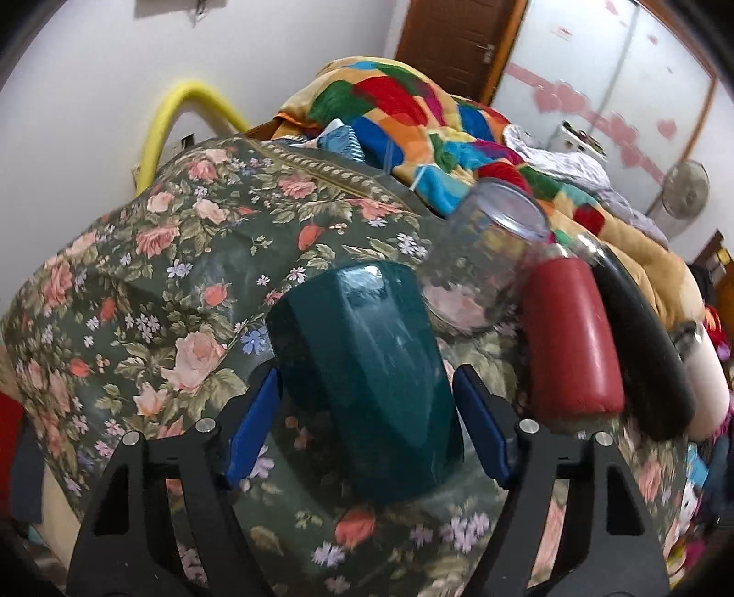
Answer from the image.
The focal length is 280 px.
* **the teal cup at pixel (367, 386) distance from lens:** 8.4 centimetres
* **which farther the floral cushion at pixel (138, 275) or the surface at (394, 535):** The floral cushion at pixel (138, 275)
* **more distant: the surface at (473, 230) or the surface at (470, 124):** The surface at (470, 124)
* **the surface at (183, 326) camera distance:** 16.9 centimetres
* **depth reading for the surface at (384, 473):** 8.0 centimetres
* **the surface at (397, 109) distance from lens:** 45.4 centimetres
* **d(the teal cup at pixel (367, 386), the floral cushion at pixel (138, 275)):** 21.9 centimetres
